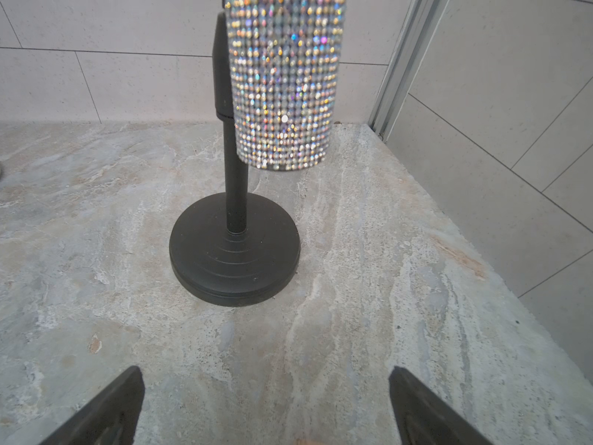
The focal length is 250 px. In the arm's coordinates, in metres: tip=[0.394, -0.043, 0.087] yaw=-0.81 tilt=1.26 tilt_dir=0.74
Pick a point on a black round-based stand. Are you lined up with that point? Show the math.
Black round-based stand: pixel (235, 240)
Where the gripper would land if it went straight down: (259, 421)
Gap right in the image ≈ -0.024 m
Gap up in the image ≈ 0.110 m
Image right, in the arm's axes = (cos(yaw), sin(yaw)) = (cos(-0.81), sin(-0.81)) = (0.689, -0.724)
Image up, in the arm's axes = (-sin(yaw), cos(yaw)) = (0.724, 0.689)
Move = gap right × image right + gap up × image up = -0.024 × (0.689, -0.724) + 0.110 × (0.724, 0.689) = (0.063, 0.093) m
New position = tip + move = (0.394, -0.043) + (0.063, 0.093) = (0.457, 0.050) m
Distance to move = √(0.063² + 0.093²) = 0.112 m
Lined up (within 0.02 m)? 0.112 ≥ 0.02, so no
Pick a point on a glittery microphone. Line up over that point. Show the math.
Glittery microphone: pixel (284, 34)
Where the gripper would land if it went straight down: (259, 421)
Gap right in the image ≈ -0.001 m
Gap up in the image ≈ 0.055 m
Image right, in the arm's axes = (cos(yaw), sin(yaw)) = (cos(-0.81), sin(-0.81)) = (0.689, -0.724)
Image up, in the arm's axes = (-sin(yaw), cos(yaw)) = (0.724, 0.689)
Move = gap right × image right + gap up × image up = -0.001 × (0.689, -0.724) + 0.055 × (0.724, 0.689) = (0.039, 0.039) m
New position = tip + move = (0.394, -0.043) + (0.039, 0.039) = (0.433, -0.004) m
Distance to move = √(0.039² + 0.039²) = 0.055 m
Lined up already (within 0.02 m)? 0.055 ≥ 0.02, so no
